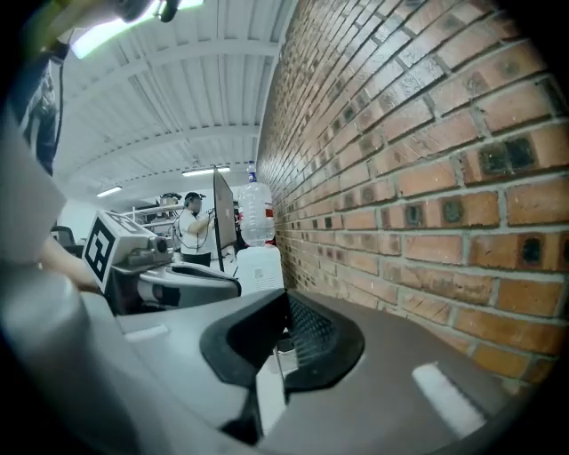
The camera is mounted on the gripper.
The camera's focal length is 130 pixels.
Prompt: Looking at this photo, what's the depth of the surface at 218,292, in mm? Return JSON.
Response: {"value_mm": 110}

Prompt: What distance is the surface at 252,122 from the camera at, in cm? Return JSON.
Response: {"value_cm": 208.5}

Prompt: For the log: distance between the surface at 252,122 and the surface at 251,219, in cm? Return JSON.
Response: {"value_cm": 222.3}

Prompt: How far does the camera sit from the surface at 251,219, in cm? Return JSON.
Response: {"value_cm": 87.1}

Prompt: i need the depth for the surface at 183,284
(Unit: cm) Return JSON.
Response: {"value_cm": 9.6}

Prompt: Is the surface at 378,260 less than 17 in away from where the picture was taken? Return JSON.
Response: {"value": true}

